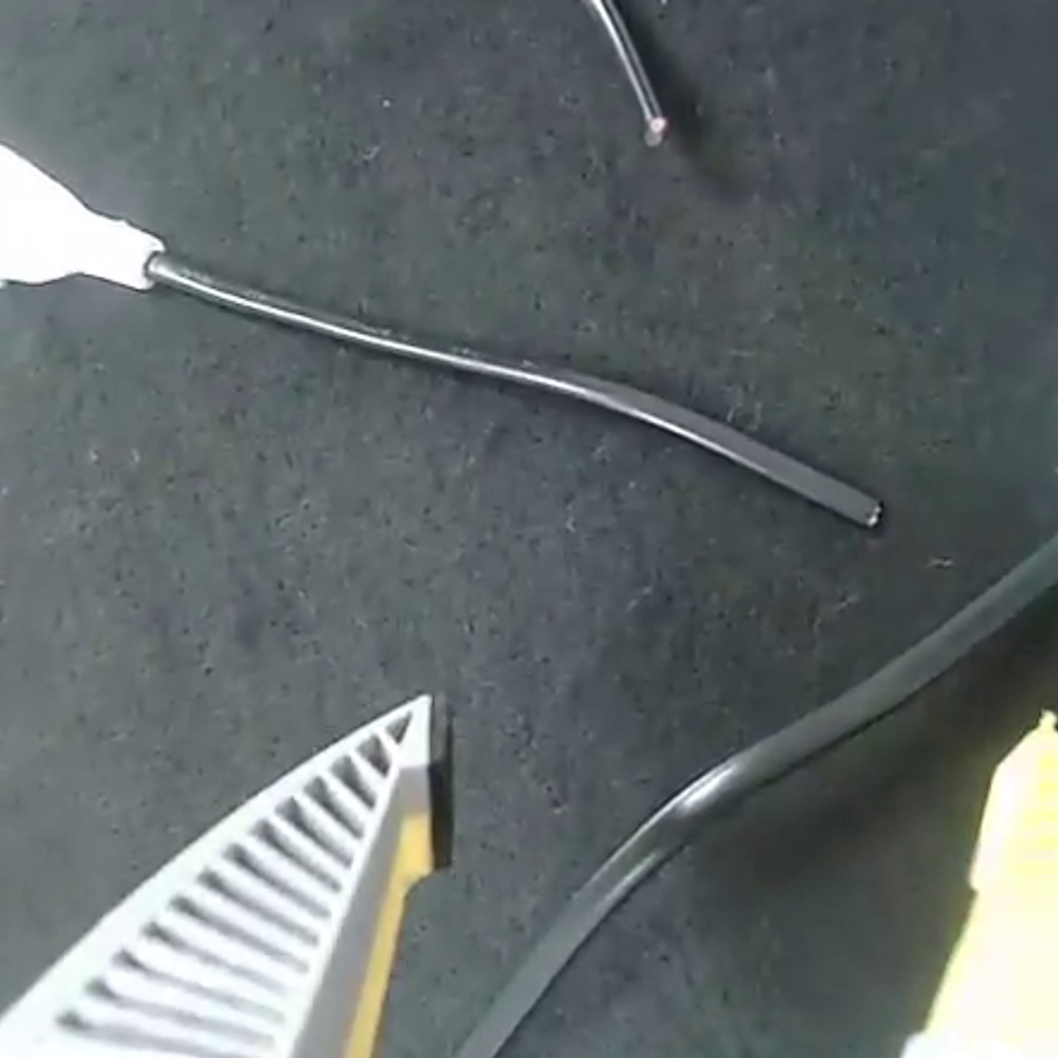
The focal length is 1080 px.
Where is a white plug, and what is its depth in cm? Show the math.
Location: (15, 228)
Edges: (1, 286), (62, 186)
Size in the image = √((62 - 1)² + (286 - 186)²) = 117 px
Real size ≈ 2.1 cm
Distance = focal length × real size / size in the image = 1080 × 2.1 / 117 = 19.4 cm
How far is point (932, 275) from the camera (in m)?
0.153
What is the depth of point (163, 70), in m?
0.202
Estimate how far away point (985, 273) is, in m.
0.151
